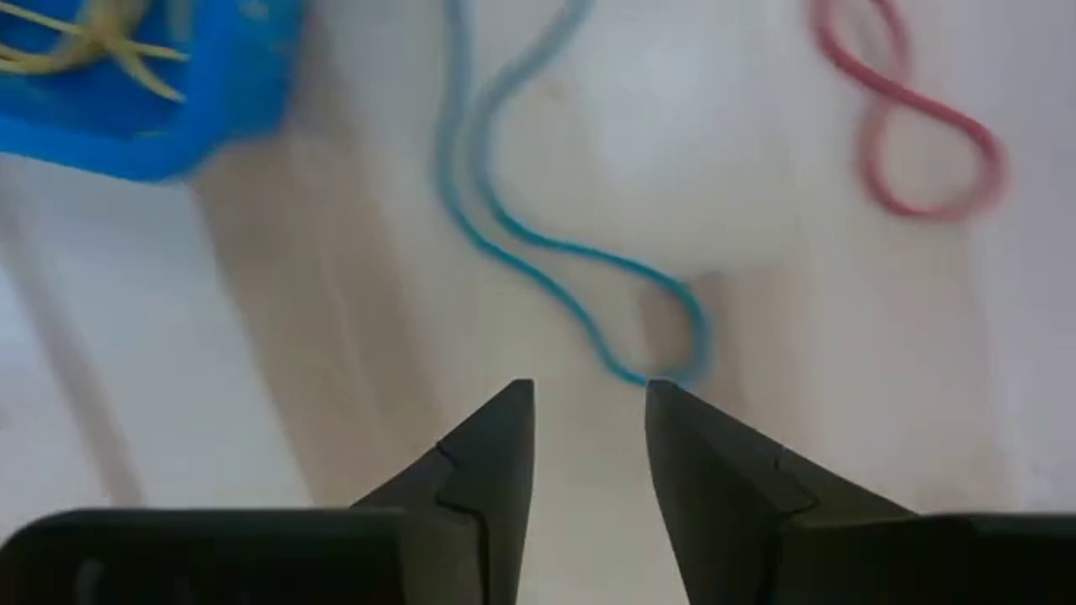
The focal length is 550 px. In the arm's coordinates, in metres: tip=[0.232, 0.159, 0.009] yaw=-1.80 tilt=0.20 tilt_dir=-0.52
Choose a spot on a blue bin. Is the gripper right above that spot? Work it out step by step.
Blue bin: pixel (64, 111)
Where the gripper would land: (577, 364)
Gap right in the image ≈ -0.105 m
Gap up in the image ≈ 0.057 m
Image right, in the arm's axes = (cos(yaw), sin(yaw)) = (cos(-1.80), sin(-1.80)) = (-0.227, -0.974)
Image up, in the arm's axes = (-sin(yaw), cos(yaw)) = (0.974, -0.227)
Move = gap right · image right + gap up · image up = -0.105 · (-0.227, -0.974) + 0.057 · (0.974, -0.227) = (0.079, 0.089) m
Target = tip + move = (0.232, 0.159) + (0.079, 0.089) = (0.311, 0.248) m
Distance to move = √(0.079² + 0.089²) = 0.119 m
Lined up (within 0.02 m)? 0.119 ≥ 0.02, so no
